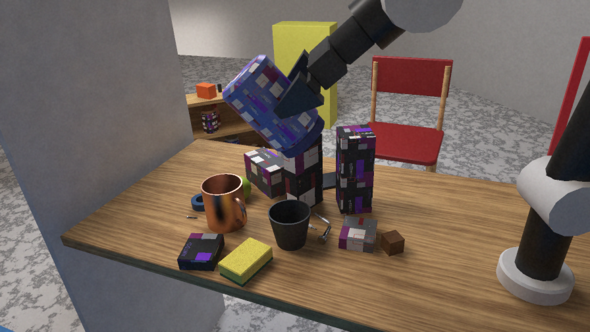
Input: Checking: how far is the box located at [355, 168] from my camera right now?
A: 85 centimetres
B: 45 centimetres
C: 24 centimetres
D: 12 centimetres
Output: A
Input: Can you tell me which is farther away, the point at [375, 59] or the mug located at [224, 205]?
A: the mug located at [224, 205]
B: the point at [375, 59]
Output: B
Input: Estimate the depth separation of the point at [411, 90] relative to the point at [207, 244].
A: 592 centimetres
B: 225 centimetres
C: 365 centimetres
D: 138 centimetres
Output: D
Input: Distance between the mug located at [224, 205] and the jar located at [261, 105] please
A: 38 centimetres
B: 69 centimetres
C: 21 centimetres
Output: A
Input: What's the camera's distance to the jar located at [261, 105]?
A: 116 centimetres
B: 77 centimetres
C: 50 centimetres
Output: C
